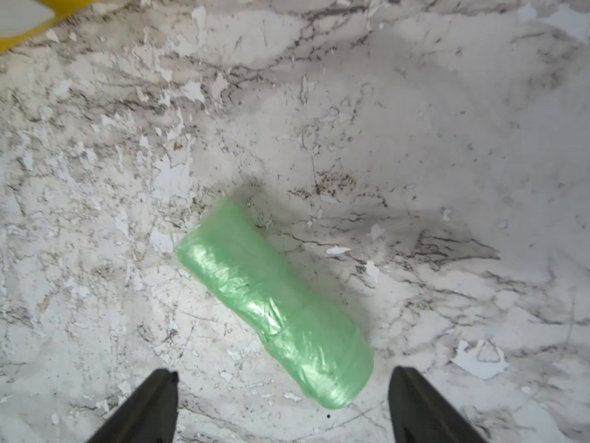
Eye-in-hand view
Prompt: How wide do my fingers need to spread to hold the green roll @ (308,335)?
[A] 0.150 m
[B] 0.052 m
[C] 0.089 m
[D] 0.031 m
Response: D

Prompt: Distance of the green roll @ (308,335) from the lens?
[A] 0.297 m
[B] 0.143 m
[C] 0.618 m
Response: B

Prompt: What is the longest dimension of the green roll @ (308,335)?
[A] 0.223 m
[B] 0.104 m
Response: B

